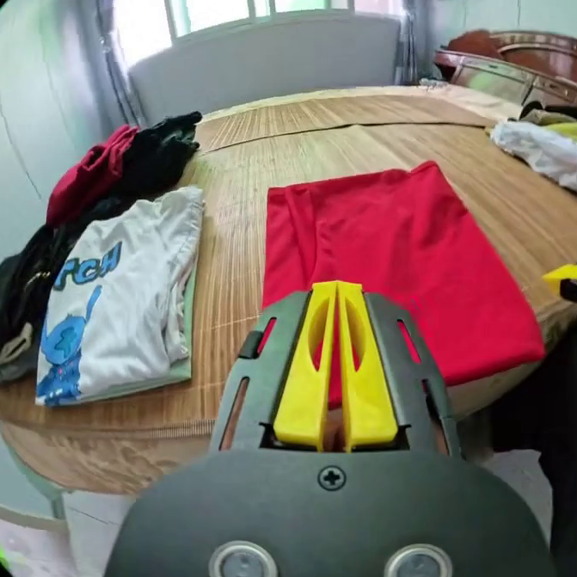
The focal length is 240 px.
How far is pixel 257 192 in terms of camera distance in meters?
0.481

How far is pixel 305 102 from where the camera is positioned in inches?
41.96

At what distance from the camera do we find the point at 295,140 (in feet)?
2.150

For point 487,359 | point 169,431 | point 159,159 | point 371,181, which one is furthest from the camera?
point 159,159

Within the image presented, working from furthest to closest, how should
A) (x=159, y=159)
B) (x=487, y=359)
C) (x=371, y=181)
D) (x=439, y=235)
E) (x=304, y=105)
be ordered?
(x=304, y=105)
(x=159, y=159)
(x=371, y=181)
(x=439, y=235)
(x=487, y=359)

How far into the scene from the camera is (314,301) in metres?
0.110

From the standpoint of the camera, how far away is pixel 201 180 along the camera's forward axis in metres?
0.589

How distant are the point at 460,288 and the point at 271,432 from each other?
0.892 feet

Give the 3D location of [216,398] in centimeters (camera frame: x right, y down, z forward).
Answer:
(-7.7, 11.1, 23.2)

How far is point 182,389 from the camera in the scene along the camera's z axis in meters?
0.246

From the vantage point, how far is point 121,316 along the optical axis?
0.978 ft

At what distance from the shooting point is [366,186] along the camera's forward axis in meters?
0.396

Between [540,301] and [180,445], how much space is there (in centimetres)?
46.6

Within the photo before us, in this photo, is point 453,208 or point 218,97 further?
point 218,97

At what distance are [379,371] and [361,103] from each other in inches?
50.66

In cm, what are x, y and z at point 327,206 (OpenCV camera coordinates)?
(5.9, -13.0, 37.0)

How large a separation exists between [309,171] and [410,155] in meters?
0.261

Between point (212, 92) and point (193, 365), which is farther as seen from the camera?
point (212, 92)

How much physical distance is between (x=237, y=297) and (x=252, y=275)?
3.9cm

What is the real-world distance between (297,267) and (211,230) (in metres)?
0.209

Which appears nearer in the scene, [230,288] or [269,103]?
[230,288]

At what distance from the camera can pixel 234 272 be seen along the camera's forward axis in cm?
34.2

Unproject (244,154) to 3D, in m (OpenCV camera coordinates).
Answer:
(-0.140, -0.389, 0.650)
